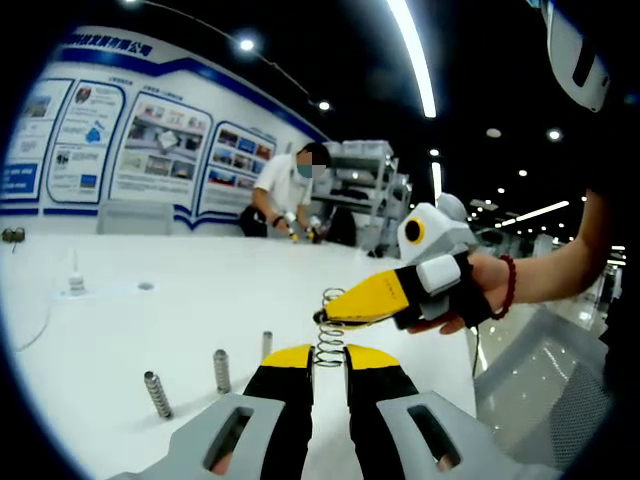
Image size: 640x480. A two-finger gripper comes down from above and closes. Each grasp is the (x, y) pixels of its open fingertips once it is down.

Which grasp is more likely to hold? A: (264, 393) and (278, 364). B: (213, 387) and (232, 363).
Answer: B

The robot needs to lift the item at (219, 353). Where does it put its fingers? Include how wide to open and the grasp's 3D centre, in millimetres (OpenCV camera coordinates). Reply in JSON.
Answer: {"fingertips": [[201, 367], [244, 380]], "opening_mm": 49, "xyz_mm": [-106, 133, 170]}

